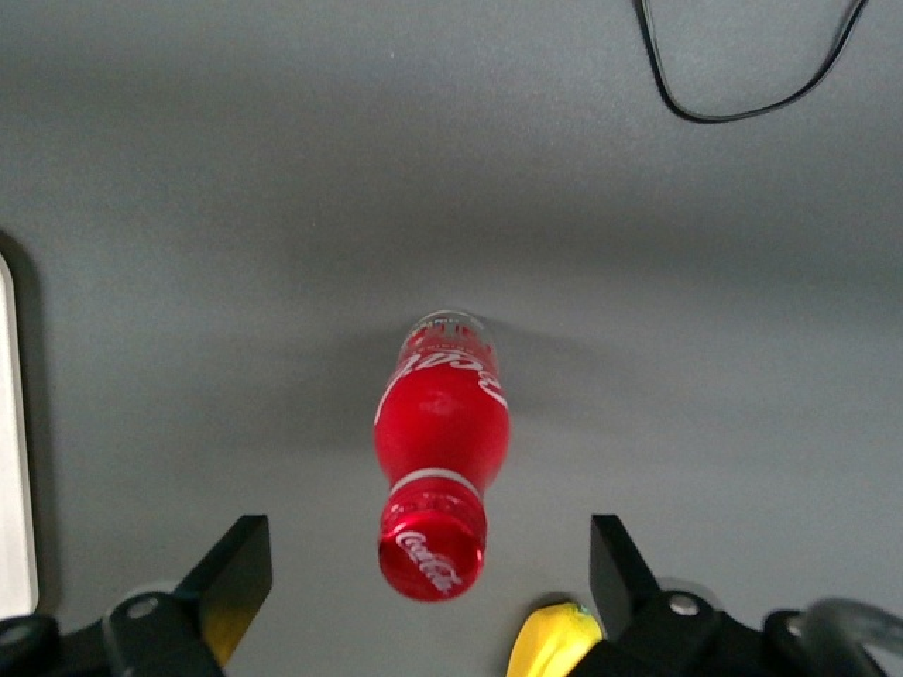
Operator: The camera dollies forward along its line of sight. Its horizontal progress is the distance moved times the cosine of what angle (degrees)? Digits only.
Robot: 76
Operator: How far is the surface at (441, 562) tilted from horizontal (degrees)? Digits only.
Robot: 7
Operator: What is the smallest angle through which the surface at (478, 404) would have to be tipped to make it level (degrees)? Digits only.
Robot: 65
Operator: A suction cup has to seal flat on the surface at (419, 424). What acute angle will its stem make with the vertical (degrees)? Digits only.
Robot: 60
